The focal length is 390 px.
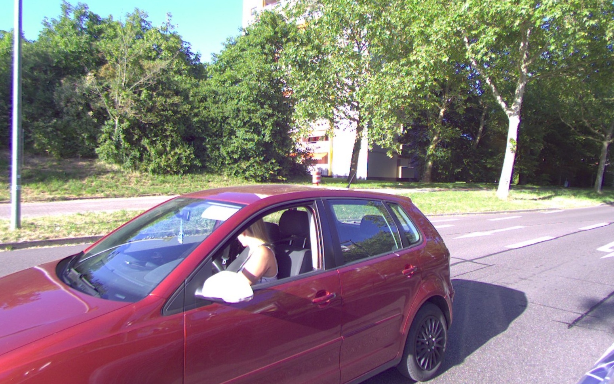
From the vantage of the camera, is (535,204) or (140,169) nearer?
(140,169)

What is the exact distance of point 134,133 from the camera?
19.4 metres

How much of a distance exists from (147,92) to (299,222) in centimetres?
1909

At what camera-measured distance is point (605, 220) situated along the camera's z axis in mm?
15983

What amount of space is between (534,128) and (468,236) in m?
38.7

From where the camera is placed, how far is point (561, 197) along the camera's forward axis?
90.1 feet

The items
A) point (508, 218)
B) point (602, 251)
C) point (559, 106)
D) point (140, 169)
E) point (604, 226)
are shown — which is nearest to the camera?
point (602, 251)

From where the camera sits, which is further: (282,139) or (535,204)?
(282,139)

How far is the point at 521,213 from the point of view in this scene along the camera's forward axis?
60.4 feet

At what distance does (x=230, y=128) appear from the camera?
868 inches

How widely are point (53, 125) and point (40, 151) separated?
1358 millimetres

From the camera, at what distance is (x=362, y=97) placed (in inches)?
922

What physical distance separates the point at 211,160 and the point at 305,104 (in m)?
6.02

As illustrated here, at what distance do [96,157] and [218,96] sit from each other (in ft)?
24.7

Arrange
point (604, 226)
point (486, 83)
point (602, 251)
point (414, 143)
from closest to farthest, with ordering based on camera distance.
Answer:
point (602, 251), point (604, 226), point (486, 83), point (414, 143)

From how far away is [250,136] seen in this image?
2155cm

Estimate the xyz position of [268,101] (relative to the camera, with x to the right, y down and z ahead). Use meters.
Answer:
(-2.33, -5.20, 23.26)

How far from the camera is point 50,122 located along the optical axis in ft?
58.9

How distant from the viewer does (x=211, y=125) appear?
2172 cm

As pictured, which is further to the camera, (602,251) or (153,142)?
(153,142)

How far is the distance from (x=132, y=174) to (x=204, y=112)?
538 centimetres

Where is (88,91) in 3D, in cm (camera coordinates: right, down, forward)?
(-1113, -488, 1914)

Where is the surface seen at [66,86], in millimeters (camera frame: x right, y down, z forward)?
(-11822, -4981, 18433)
